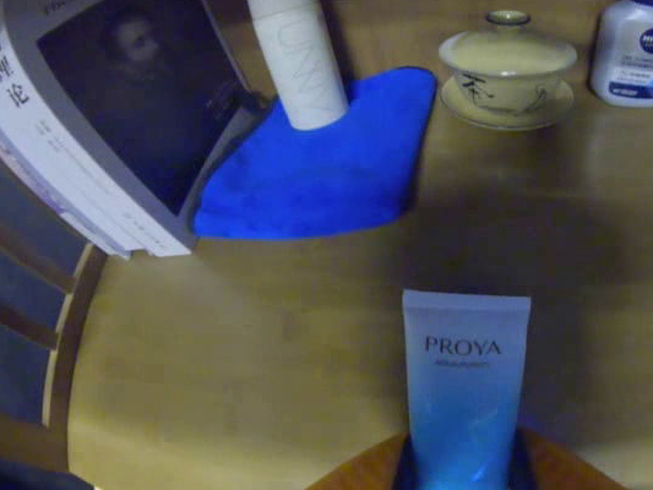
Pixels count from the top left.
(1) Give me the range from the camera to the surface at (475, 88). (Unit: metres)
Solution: 0.201 m
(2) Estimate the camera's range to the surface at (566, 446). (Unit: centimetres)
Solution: 11.2 cm
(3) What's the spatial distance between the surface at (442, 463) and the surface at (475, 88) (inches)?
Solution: 8.5 in
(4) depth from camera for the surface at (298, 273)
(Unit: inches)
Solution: 8.3 in
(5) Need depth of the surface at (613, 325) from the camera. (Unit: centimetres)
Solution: 13.3 cm
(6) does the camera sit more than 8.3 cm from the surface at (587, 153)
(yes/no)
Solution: yes
